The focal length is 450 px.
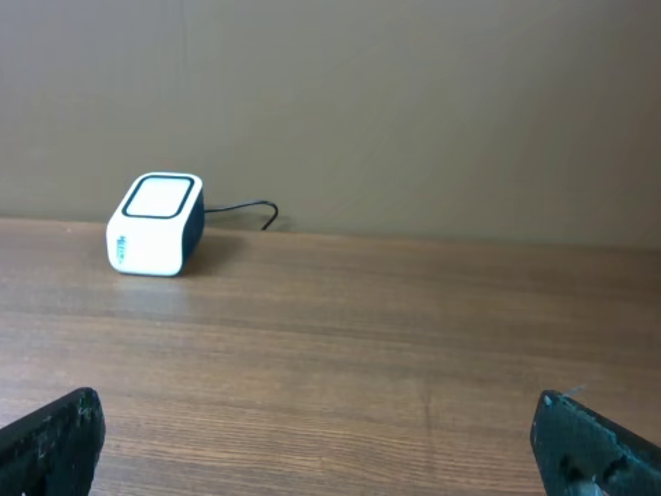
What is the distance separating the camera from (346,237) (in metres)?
0.628

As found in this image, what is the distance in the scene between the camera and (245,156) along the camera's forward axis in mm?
600

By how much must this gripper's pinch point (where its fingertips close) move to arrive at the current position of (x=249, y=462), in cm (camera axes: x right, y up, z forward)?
(-5.1, -10.9, 20.1)

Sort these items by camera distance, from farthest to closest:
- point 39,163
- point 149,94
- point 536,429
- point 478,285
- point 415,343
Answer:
point 39,163, point 149,94, point 478,285, point 415,343, point 536,429

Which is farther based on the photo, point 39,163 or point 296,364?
point 39,163

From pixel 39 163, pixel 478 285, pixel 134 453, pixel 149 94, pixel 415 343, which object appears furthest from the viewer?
pixel 39 163

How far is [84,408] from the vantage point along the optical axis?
0.086m

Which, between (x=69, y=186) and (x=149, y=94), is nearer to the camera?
(x=149, y=94)

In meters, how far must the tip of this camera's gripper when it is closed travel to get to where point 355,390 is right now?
0.278

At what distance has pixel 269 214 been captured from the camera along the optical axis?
63.5cm

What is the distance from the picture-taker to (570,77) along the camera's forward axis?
0.533 m

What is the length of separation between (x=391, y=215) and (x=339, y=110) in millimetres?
159

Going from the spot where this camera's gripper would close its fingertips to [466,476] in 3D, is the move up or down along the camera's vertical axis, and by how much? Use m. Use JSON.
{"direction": "down", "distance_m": 0.115}

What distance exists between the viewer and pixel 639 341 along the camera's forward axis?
1.433 ft

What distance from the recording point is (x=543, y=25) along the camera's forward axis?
51.1 cm

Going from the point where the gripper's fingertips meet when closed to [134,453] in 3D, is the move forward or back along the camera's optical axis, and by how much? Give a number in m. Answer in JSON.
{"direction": "forward", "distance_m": 0.203}

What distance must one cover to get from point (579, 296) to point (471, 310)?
13.6 cm

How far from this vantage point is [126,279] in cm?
50.4

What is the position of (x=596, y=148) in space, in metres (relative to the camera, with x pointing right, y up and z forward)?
(0.335, 0.126, 0.567)

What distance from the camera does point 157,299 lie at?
1.536ft

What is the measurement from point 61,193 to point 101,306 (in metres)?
0.284

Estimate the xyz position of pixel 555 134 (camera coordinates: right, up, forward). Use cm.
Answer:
(28.1, 14.2, 56.3)

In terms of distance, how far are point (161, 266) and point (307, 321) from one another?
0.186 metres

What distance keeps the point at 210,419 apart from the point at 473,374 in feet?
0.717

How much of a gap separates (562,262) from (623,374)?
0.213 m

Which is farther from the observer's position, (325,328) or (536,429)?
(325,328)

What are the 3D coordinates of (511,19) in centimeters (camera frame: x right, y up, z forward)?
(20.6, 26.0, 51.0)
